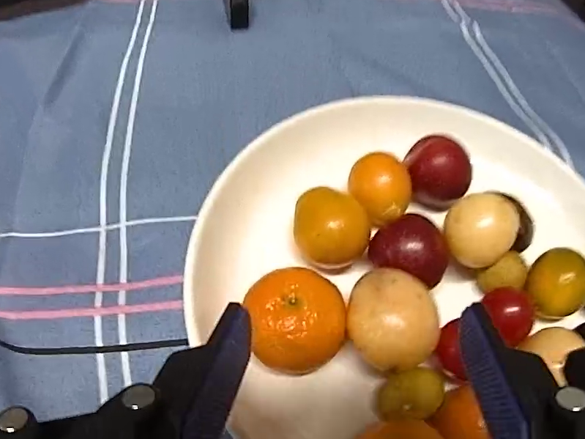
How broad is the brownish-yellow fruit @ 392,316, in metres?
I'd put it at 0.04m.
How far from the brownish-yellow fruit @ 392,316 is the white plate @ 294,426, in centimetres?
It comes to 6cm.
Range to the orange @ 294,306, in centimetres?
That's 17cm.
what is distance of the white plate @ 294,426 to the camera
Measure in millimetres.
Roughly 172mm.
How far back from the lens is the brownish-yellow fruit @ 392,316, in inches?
Around 7in.
